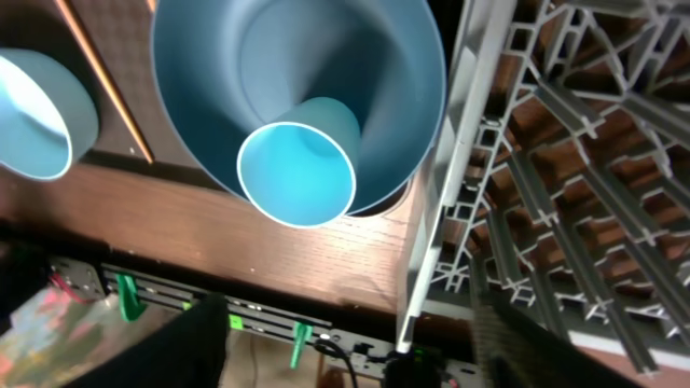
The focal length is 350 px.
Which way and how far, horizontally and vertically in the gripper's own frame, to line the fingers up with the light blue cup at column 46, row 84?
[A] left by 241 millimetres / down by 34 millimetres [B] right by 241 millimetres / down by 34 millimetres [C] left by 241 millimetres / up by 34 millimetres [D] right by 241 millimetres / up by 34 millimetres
[C]

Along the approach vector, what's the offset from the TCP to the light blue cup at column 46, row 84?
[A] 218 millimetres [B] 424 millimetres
[A]

